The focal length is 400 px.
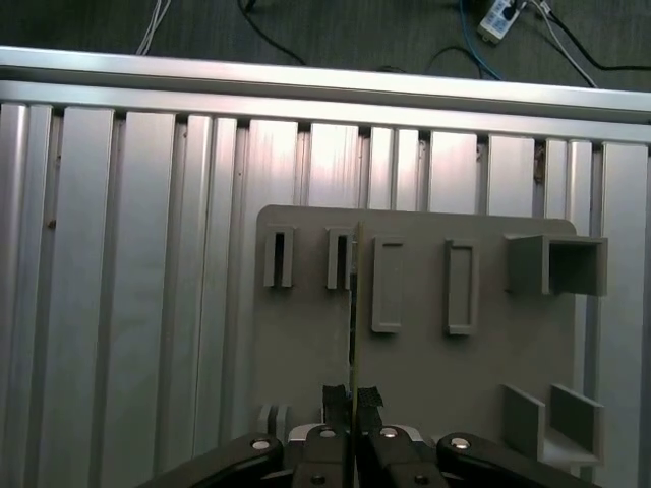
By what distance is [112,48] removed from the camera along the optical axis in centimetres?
111.2

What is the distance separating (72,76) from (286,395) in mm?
248

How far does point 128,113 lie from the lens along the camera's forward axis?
259 millimetres

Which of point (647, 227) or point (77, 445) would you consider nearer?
point (77, 445)

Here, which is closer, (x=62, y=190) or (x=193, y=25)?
(x=62, y=190)

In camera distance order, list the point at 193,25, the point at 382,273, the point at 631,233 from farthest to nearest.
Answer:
1. the point at 193,25
2. the point at 631,233
3. the point at 382,273

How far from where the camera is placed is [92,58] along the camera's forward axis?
25.8cm

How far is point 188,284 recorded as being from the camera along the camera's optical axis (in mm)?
258

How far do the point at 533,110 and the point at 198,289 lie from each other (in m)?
0.26

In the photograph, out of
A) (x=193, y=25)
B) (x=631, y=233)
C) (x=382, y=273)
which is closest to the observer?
(x=382, y=273)

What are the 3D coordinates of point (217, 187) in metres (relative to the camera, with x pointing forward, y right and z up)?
(0.261, -0.069, 0.040)

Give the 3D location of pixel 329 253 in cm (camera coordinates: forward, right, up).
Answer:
(23.9, 0.3, -0.2)

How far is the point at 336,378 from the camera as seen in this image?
25.3cm

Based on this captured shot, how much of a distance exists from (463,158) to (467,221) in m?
0.04

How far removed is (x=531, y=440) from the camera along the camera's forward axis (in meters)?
0.23

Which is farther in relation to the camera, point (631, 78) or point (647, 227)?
point (631, 78)

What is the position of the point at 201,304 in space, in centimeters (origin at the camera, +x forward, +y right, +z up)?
(25.9, -7.8, -3.5)

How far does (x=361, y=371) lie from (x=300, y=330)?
0.150 ft

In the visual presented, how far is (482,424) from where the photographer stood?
0.26 meters

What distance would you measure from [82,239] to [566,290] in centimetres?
30.9

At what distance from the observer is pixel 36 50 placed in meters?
0.26

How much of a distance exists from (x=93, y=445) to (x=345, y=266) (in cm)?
19.6

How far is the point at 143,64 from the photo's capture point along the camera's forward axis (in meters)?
0.26
